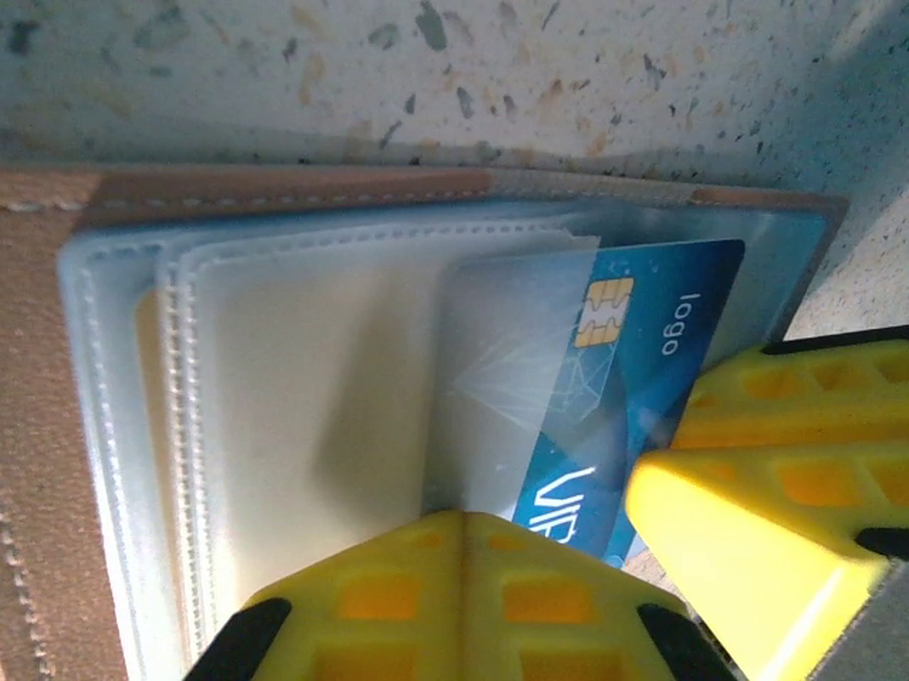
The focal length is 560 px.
Is the open card holder @ 43,426 less than 4 centimetres from where the fingers end? (Y/N)
Answer:
N
